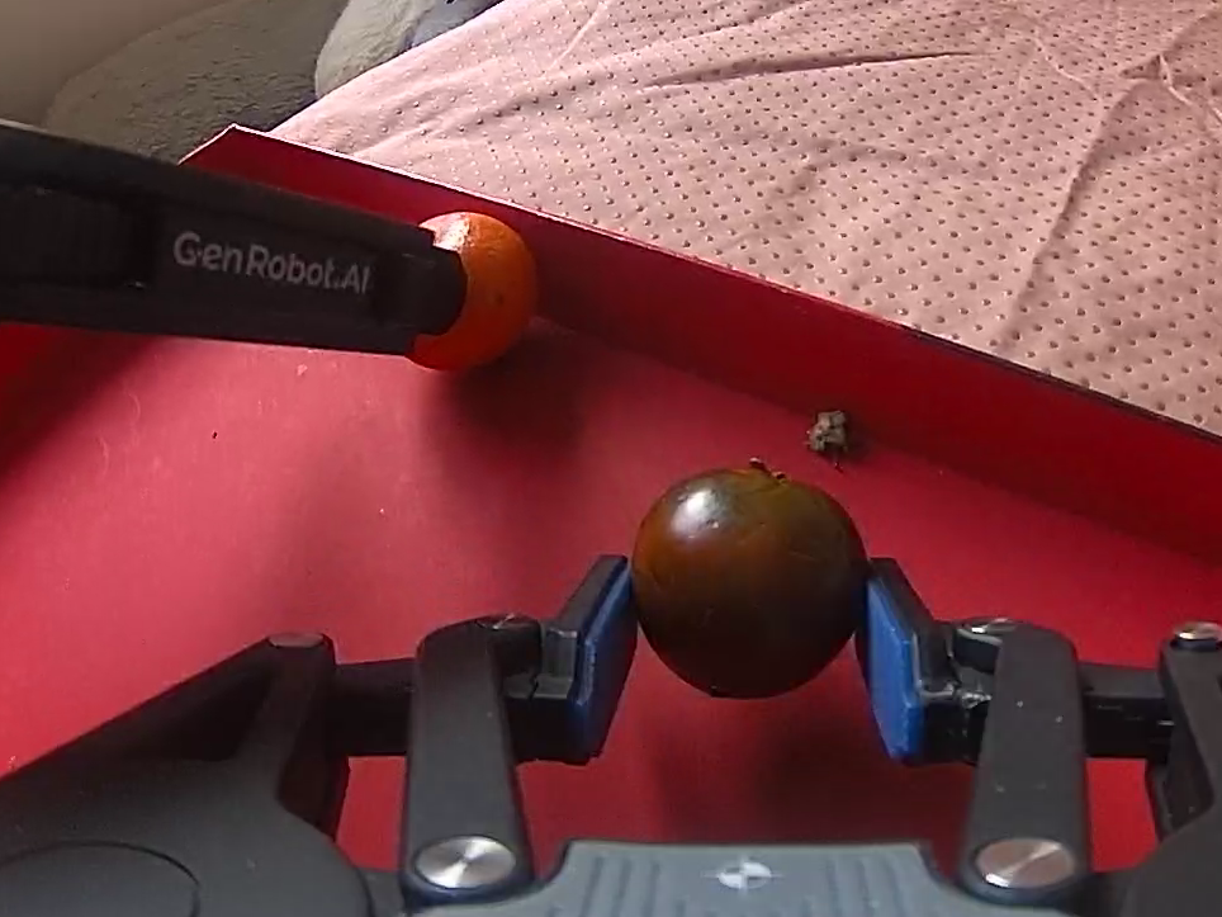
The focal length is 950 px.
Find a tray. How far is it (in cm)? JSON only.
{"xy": [1000, 374], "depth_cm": 18.5}
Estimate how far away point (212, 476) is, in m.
0.212
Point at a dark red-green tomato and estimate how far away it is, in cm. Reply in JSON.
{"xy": [749, 600], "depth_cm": 12.2}
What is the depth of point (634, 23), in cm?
35.7
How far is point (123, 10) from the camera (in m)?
0.919
